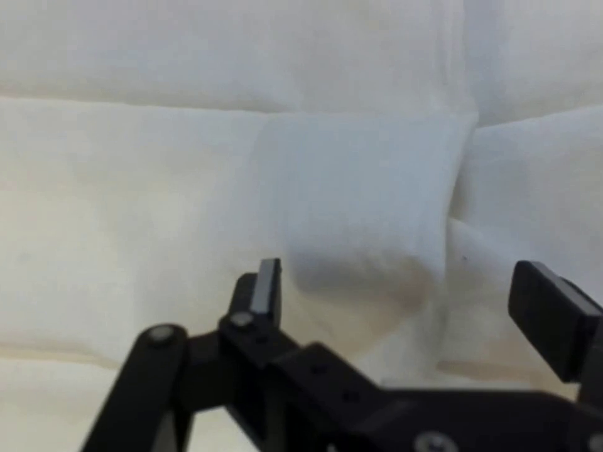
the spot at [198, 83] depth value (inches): 9.2
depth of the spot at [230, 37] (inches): 9.0
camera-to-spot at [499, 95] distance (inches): 8.3
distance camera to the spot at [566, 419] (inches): 3.4
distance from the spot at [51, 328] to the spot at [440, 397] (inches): 9.1
